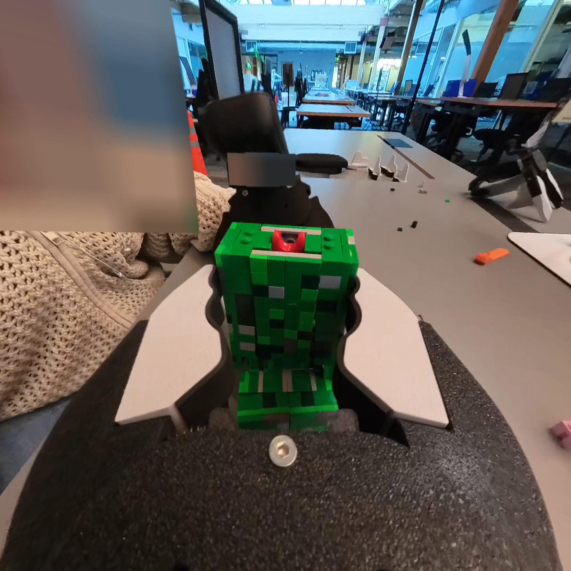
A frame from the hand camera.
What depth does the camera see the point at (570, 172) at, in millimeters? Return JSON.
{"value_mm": 3484}
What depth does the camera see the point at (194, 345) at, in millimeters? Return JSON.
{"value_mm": 78}
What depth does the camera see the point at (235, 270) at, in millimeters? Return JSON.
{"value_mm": 113}
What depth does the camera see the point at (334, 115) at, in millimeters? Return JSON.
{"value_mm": 2411}
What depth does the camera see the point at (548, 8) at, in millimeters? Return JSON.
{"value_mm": 4017}
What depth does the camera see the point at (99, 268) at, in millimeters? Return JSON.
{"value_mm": 309}
